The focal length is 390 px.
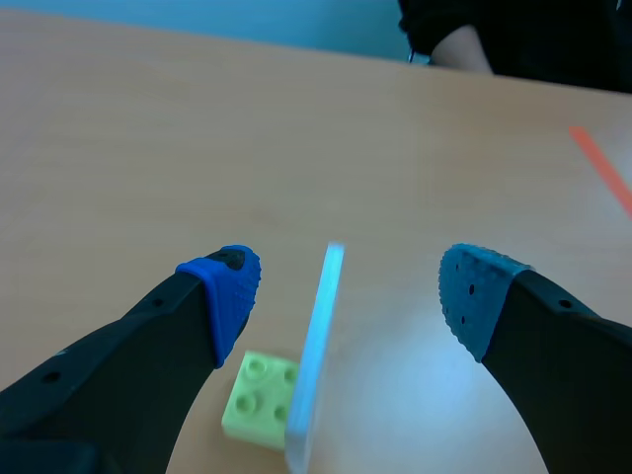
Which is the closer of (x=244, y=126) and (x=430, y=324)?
(x=430, y=324)

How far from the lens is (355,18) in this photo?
2.516 ft

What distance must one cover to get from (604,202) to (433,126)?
0.158 m

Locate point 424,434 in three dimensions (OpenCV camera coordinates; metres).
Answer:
(0.050, 0.090, 0.183)

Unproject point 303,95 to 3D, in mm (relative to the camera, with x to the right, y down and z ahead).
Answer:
(-15, -143, 371)

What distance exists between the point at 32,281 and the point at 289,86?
10.84 inches

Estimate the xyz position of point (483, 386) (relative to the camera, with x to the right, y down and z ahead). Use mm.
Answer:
(86, 74, 202)

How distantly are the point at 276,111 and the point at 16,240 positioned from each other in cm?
21.9

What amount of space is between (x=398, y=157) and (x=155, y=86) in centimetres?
22.8

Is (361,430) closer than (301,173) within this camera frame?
Yes

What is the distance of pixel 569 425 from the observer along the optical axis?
0.081 metres

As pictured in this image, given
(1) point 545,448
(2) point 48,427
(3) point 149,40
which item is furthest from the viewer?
(3) point 149,40

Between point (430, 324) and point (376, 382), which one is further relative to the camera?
point (430, 324)

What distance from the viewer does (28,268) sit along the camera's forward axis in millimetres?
214

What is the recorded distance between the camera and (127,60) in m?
0.372

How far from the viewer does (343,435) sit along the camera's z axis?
178 millimetres

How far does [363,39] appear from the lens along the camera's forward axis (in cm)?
79.5

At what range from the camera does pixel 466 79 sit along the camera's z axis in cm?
44.0

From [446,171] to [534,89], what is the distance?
0.751ft

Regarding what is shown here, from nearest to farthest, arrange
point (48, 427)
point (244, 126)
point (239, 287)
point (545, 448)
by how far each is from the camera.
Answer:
point (48, 427), point (545, 448), point (239, 287), point (244, 126)

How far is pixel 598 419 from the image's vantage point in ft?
0.243

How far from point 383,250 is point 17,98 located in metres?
0.320

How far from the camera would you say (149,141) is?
0.298m
